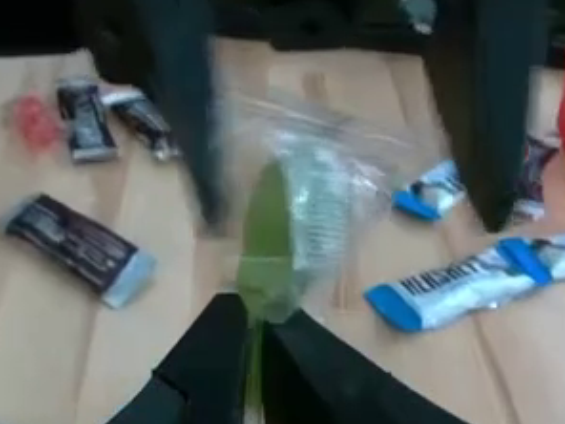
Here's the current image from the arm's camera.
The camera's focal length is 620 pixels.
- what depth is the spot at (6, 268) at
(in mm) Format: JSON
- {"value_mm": 295}
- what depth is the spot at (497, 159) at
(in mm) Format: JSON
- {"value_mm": 102}
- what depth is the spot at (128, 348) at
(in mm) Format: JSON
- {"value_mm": 273}
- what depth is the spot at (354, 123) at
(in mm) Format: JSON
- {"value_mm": 445}
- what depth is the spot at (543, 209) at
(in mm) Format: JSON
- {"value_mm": 395}
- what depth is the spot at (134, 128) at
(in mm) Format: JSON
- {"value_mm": 395}
